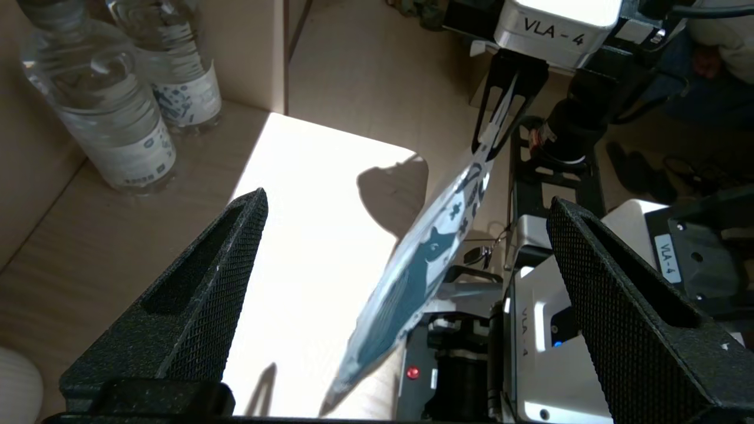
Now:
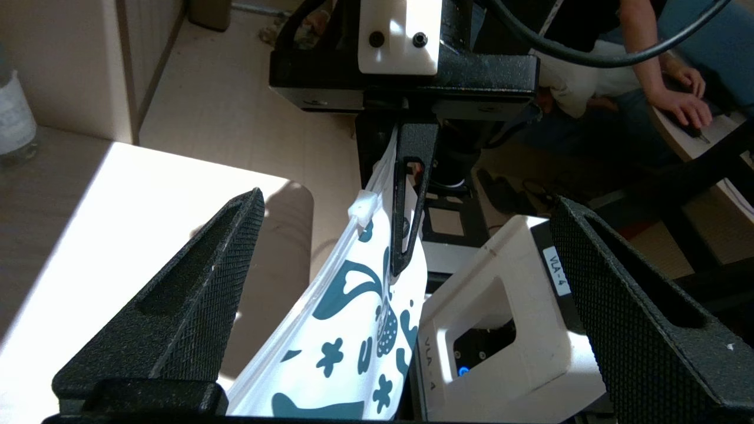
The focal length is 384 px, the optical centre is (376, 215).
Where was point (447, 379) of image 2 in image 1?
[540, 348]
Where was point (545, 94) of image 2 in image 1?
[709, 54]
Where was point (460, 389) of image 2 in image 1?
[550, 359]
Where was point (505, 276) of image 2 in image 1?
hidden
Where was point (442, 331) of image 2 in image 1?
[540, 303]
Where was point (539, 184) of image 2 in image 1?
[686, 162]
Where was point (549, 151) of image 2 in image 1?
[706, 124]
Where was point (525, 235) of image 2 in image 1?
[637, 221]
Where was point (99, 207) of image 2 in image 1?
[260, 166]
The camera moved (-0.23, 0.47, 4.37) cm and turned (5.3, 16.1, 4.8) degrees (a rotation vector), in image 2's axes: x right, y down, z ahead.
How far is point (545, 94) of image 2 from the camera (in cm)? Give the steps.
Same point in image 1: (709, 54)
Lens distortion: small
Without the rotation = (709, 54) rotated by (-5.3, -16.1, -4.8) degrees = (537, 99)
Parallax in x = 537 - 545 = -8 px, too small to triangulate
Depth by eye ≈ 149.8 cm
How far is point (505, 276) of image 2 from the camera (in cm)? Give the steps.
Same point in image 1: hidden, so can't triangulate
Depth by eye ≈ 34.9 cm
